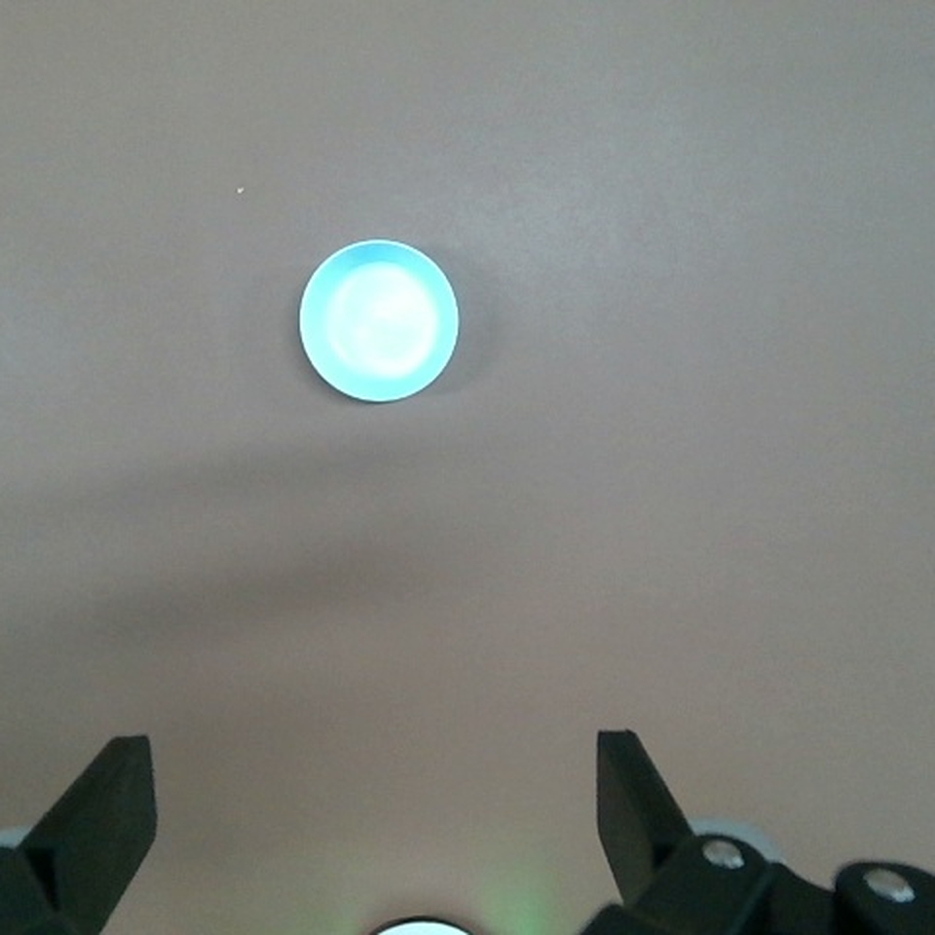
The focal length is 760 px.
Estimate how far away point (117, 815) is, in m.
0.13
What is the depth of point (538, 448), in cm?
62.7
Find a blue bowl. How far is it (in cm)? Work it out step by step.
Position in the image: (378, 316)
Endpoints: (378, 240), (378, 400)
Apparent size = 400 − 240 = 160 px
Real size ≈ 12.0 cm
Depth = focal length × real size ÷ apparent size = 760 × 12.0 ÷ 160 = 57.0 cm
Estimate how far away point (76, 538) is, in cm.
63.6
